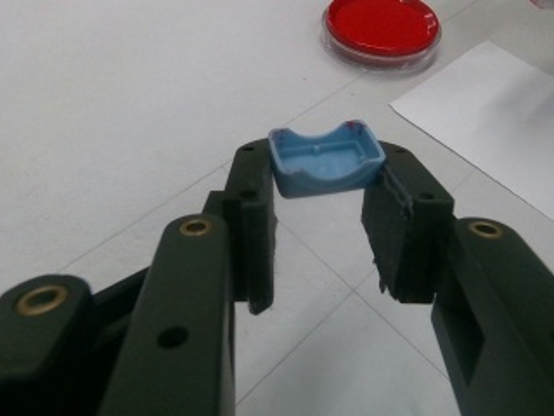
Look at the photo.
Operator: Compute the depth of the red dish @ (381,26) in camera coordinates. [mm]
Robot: 246 millimeters.
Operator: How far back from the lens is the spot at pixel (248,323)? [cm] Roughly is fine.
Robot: 15 centimeters.
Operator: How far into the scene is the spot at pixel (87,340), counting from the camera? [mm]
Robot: 63 millimeters.
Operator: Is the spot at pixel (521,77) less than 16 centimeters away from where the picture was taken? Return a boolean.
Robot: False
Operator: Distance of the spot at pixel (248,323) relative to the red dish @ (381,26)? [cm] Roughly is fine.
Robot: 21 centimeters.
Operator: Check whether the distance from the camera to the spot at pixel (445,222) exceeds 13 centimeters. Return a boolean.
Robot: False
